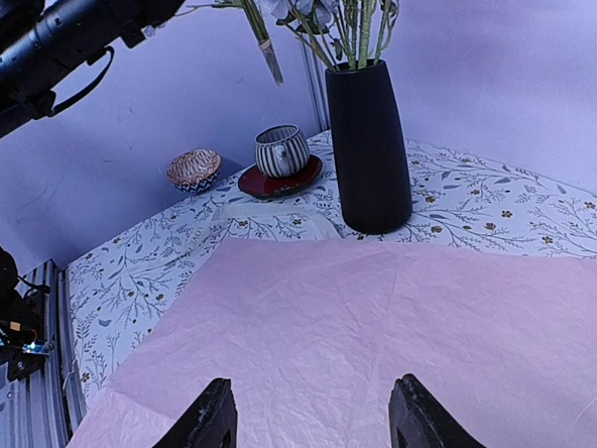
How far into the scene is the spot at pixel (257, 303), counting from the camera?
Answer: Maybe 38.7 centimeters.
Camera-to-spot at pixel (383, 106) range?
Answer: Somewhere near 35.9 centimeters.
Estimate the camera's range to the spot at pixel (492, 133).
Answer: Estimated at 50.9 centimeters.
